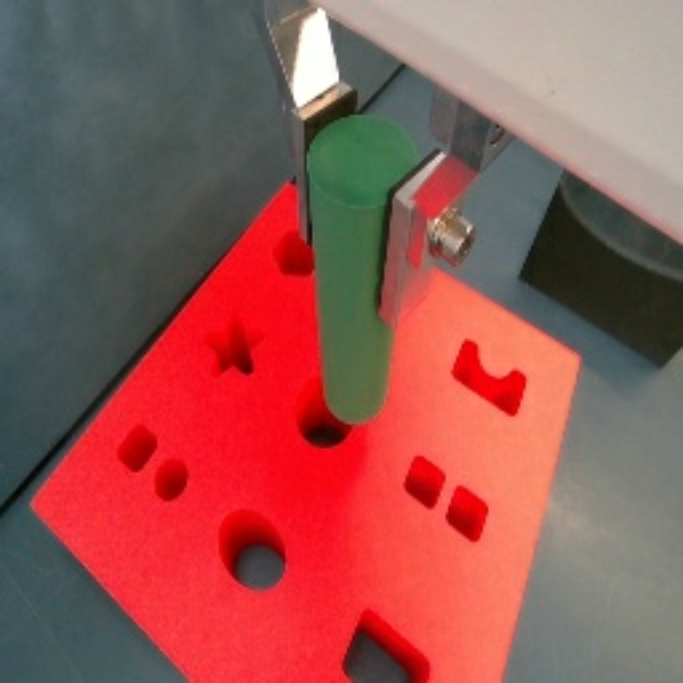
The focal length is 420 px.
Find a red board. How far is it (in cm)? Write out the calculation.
Pixel: (417, 532)
Opposite edges: (140, 368), (521, 600)
Size in pixels = √((521 − 140)² + (600 − 368)²) = 446 px
True size ≈ 22.7 cm
Distance from the camera = focal length × true size / size in pixels = 420 × 22.7 / 446 = 21.4 cm
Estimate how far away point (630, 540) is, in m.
0.26
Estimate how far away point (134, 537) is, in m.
0.21
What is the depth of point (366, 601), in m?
0.20
